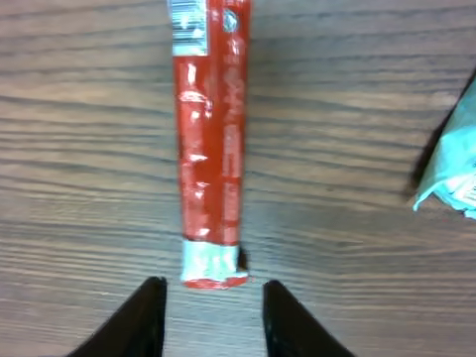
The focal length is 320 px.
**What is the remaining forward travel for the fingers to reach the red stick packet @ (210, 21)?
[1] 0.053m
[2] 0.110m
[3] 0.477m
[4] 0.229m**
1

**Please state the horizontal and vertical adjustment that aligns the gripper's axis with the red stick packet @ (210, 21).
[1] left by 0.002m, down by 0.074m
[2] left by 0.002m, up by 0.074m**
2

